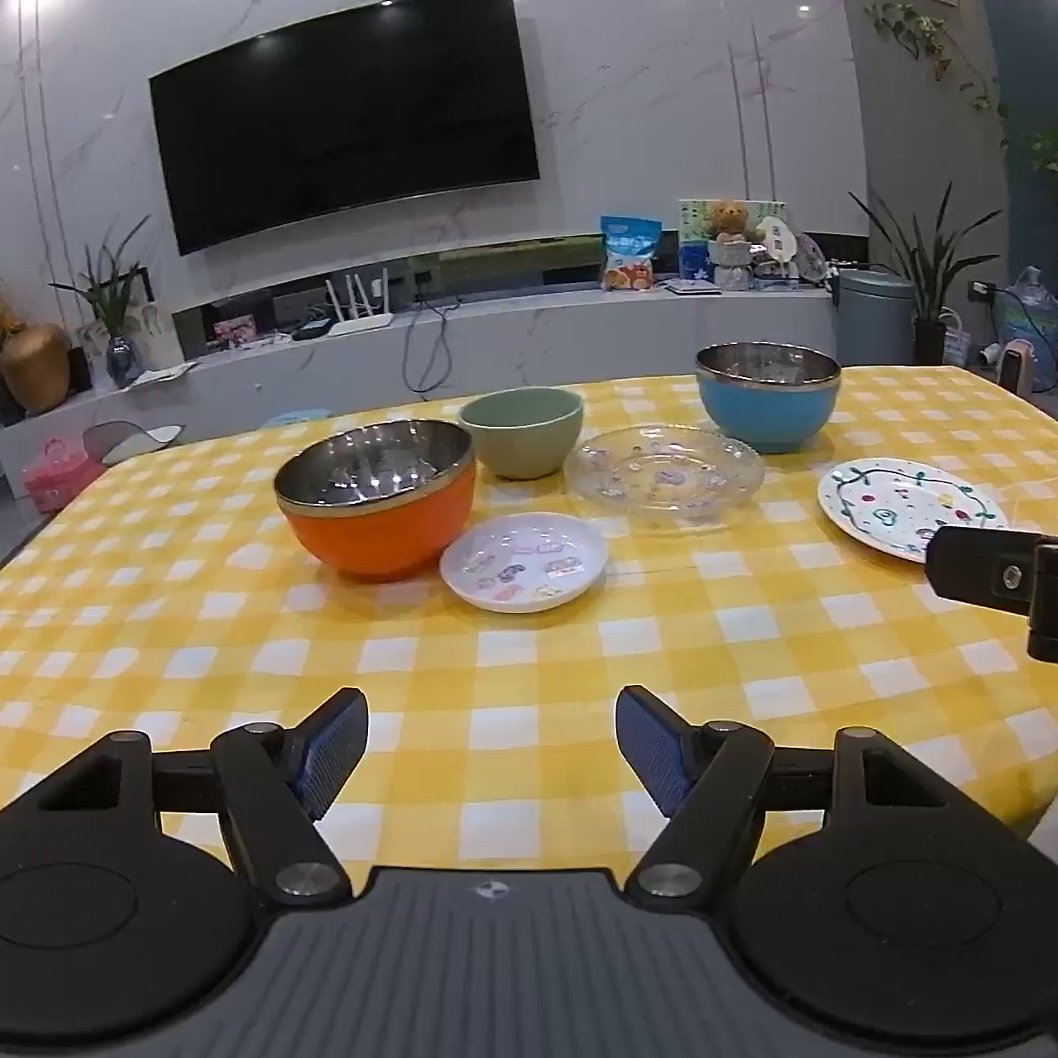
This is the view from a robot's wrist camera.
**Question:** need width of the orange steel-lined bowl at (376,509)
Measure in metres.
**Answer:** 0.111

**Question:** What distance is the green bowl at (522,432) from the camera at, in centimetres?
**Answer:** 42.7

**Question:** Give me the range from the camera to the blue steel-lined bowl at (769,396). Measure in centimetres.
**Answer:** 41.3

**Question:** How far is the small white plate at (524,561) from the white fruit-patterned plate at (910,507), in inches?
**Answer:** 10.8

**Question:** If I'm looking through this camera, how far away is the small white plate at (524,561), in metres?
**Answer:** 0.372

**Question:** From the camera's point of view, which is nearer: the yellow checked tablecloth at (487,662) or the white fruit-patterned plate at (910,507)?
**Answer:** yellow checked tablecloth

